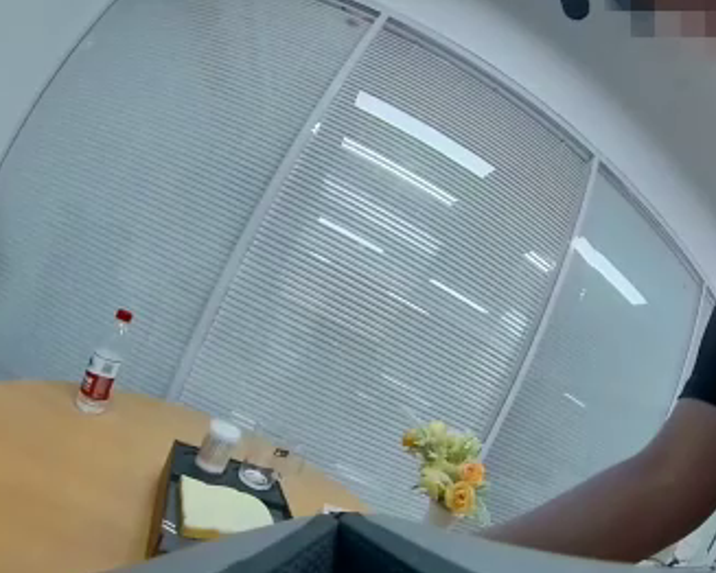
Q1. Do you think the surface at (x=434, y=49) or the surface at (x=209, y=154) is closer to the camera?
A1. I'd say the surface at (x=209, y=154).

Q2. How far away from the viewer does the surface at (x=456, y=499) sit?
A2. Approximately 14.8 inches.

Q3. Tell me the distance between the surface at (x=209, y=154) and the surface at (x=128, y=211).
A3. It comes to 13.2 inches.

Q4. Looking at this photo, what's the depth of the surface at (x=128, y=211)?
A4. Maybe 38.4 inches.

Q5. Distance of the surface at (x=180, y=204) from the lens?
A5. The surface at (x=180, y=204) sits about 39.8 inches away.

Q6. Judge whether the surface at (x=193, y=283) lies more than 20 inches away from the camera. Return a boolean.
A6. true

